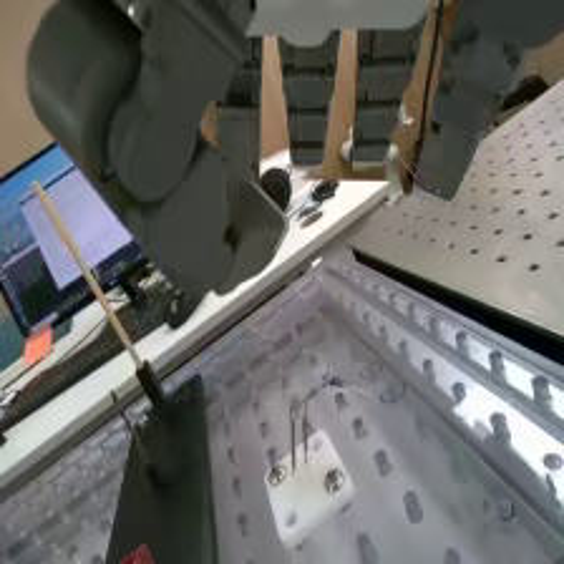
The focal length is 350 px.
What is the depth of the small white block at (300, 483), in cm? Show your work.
Physical size ≈ 3.7 cm
Opposite edges: (282, 462), (329, 518)
Size in pixels = √((329 − 282)² + (518 − 462)²) = 73 px
Distance from the camera = focal length × physical size / size in pixels = 350 × 3.7 / 73 = 17.7 cm
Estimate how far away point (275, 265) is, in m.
0.697
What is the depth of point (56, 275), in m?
0.943
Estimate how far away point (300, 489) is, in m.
0.176
